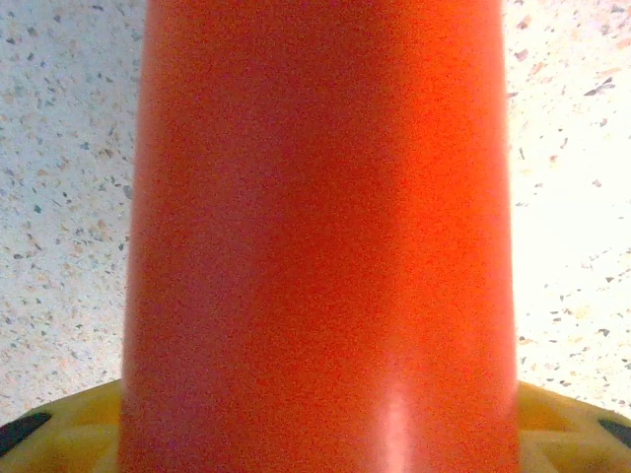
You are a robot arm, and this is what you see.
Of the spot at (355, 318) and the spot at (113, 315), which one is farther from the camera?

the spot at (113, 315)

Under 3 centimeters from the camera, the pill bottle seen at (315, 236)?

no

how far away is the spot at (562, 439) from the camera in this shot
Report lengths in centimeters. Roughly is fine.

about 5 centimeters

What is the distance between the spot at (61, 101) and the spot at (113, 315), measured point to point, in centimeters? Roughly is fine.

about 8 centimeters

